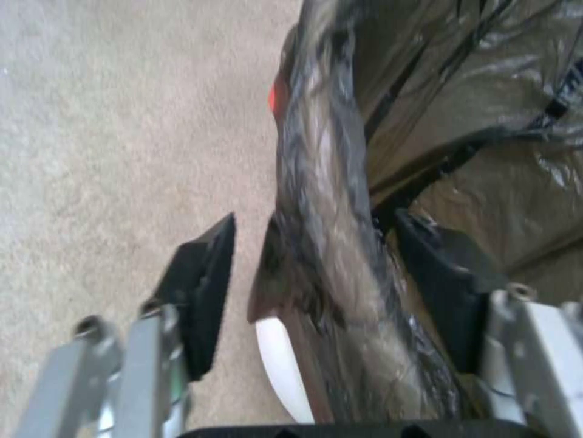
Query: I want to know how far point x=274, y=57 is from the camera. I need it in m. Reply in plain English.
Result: The camera is separated from point x=274, y=57 by 0.430 m.
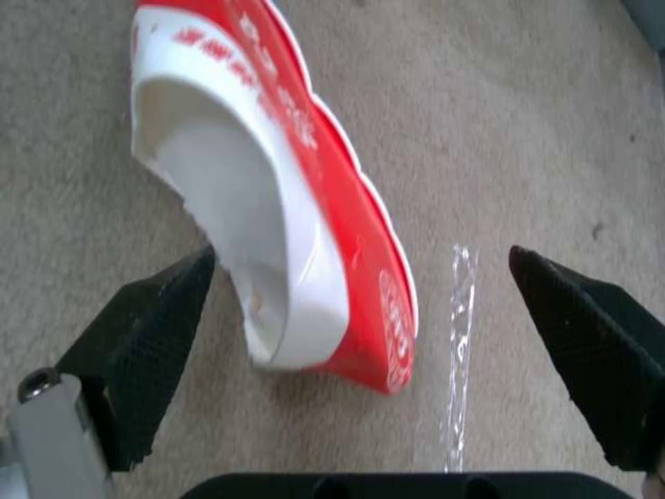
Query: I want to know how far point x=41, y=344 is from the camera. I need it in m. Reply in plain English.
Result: The camera is separated from point x=41, y=344 by 0.123 m.
